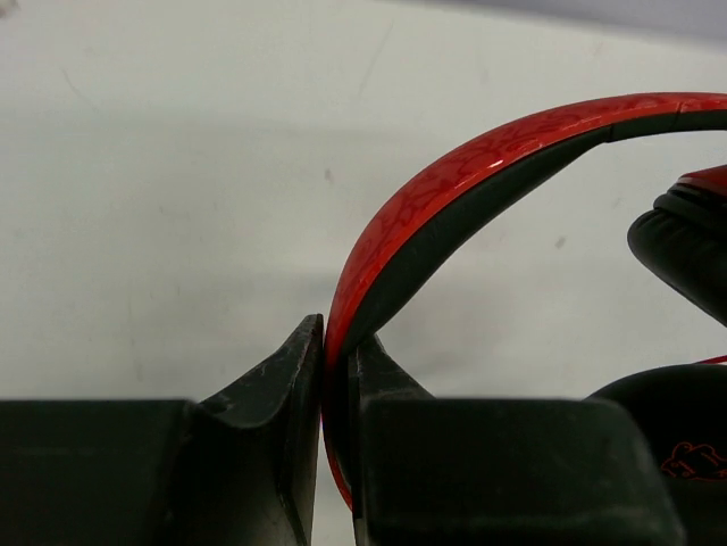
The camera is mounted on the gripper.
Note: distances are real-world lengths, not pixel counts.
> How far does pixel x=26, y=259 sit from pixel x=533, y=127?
About 33.0 centimetres.
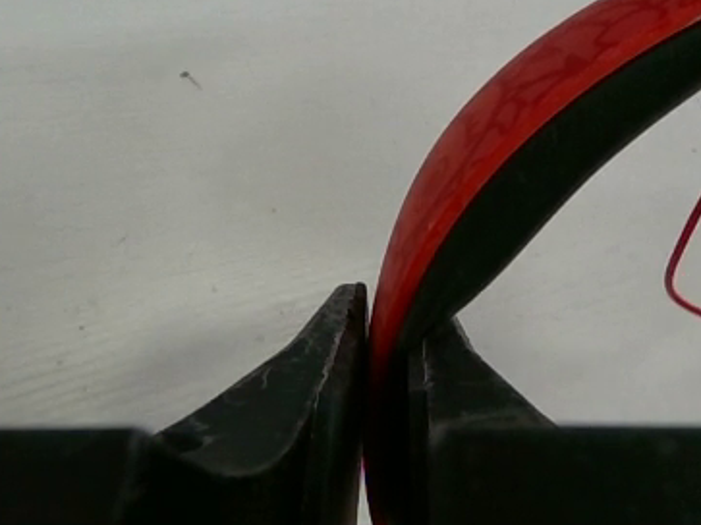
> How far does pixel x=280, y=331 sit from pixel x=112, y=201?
About 8.4 centimetres.
